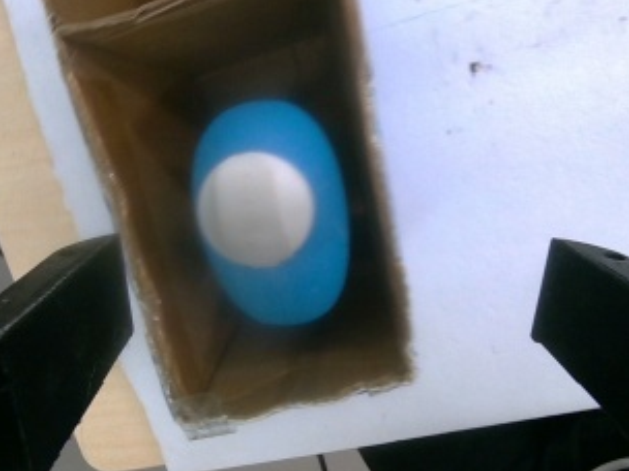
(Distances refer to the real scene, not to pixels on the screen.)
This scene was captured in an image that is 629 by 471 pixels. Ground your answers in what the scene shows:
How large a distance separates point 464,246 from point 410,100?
0.348 feet

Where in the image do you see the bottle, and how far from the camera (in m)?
(303,292), 0.153 m

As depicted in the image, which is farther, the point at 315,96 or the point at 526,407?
the point at 526,407

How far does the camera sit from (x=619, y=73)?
292mm

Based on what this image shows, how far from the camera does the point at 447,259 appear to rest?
0.318m

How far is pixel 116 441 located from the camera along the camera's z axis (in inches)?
14.48

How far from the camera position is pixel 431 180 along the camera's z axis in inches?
12.13

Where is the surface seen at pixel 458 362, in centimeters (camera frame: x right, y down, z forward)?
(10.4, 9.3, 33.2)

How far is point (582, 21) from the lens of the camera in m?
0.287

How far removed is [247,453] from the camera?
354 millimetres

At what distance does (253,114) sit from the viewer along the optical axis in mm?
144

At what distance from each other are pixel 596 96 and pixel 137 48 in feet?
0.907

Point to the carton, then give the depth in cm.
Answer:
[158,271], 17.3 cm

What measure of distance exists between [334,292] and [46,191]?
0.284 metres

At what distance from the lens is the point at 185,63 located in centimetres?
23.7

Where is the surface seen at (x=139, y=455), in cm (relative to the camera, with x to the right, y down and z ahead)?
(-14.9, 18.8, 36.9)

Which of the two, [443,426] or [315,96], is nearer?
[315,96]

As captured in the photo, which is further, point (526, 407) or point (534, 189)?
point (526, 407)

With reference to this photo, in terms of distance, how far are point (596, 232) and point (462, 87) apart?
5.22 inches
